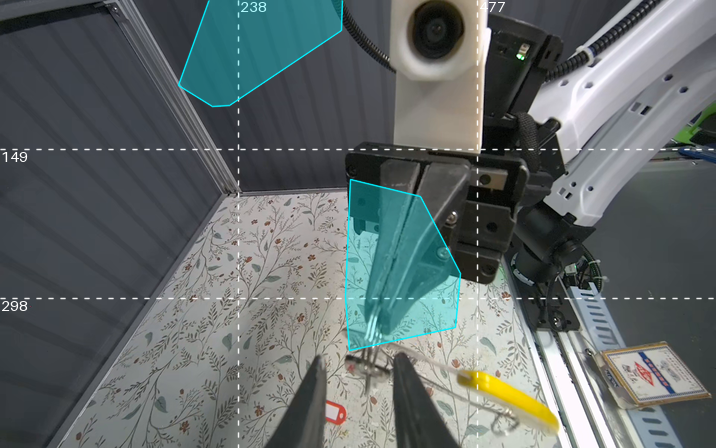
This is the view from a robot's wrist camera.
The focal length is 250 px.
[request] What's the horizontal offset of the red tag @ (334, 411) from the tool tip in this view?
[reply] Left by 32 millimeters
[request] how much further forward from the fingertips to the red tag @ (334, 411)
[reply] About 147 millimeters
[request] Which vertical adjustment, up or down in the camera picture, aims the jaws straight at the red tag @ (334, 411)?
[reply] Down
